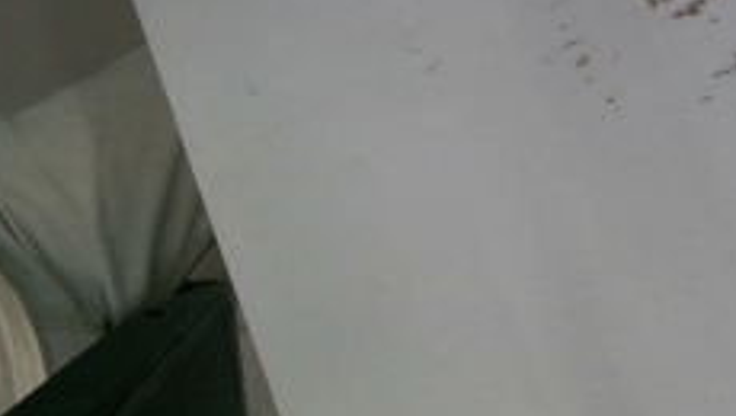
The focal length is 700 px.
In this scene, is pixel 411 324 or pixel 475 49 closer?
pixel 411 324

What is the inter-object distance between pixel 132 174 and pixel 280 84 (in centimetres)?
21.3

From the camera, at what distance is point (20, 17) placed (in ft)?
4.019

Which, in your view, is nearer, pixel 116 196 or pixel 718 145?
pixel 718 145

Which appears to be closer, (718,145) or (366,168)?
(718,145)

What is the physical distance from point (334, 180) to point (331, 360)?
81 millimetres

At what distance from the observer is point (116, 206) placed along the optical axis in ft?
1.705

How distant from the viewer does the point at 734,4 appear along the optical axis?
29.7 cm

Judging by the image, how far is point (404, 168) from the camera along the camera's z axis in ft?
1.043

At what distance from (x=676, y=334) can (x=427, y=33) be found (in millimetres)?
177

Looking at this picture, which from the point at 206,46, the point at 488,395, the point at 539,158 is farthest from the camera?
the point at 206,46

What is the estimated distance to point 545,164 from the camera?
30.0 cm

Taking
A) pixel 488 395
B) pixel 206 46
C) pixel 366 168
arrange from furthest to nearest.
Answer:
pixel 206 46, pixel 366 168, pixel 488 395

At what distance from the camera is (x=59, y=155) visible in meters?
0.515

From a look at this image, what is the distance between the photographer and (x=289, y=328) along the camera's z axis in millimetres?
311

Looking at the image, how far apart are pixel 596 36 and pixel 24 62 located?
109.8cm

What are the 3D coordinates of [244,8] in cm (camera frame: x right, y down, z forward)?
(-5.8, -9.7, 36.5)

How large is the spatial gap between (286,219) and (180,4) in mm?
129

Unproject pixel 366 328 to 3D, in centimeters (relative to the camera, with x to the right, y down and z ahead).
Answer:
(0.0, 5.2, 30.1)

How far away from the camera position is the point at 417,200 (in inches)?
12.27

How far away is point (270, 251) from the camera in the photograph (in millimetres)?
325

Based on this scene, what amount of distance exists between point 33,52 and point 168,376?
124.9 cm

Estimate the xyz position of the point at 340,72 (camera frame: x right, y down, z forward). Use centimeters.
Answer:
(-1.1, -6.3, 34.1)
